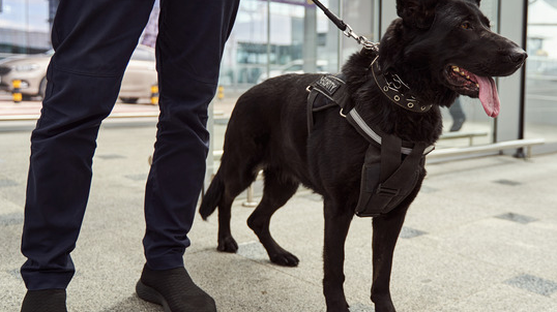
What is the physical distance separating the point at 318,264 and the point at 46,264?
3.26 feet

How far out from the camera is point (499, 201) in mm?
3232

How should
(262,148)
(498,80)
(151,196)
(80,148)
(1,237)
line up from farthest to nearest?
(498,80), (1,237), (262,148), (151,196), (80,148)

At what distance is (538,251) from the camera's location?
90.4 inches

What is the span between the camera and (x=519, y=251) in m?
2.29

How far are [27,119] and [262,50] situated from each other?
3017mm

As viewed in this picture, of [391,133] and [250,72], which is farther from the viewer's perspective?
[250,72]

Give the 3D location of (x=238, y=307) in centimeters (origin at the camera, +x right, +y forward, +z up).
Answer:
(-11, 166, -43)

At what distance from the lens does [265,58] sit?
4015mm

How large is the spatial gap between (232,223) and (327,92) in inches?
49.7

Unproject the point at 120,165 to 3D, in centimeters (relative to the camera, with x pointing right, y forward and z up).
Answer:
(-112, 420, -7)

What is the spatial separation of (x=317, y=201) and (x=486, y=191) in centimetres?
116

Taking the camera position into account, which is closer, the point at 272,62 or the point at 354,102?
the point at 354,102

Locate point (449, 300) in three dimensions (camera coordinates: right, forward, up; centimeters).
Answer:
(53, 175, -45)

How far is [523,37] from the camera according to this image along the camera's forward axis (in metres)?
4.82

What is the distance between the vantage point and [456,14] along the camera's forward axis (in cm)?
136

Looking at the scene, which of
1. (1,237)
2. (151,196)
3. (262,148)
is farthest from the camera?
(1,237)

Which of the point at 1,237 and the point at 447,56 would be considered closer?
the point at 447,56

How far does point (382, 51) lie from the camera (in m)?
1.44

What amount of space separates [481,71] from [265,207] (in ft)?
3.23

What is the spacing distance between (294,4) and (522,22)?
2207mm

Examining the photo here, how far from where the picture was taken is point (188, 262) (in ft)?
6.76

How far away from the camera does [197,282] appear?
186 centimetres
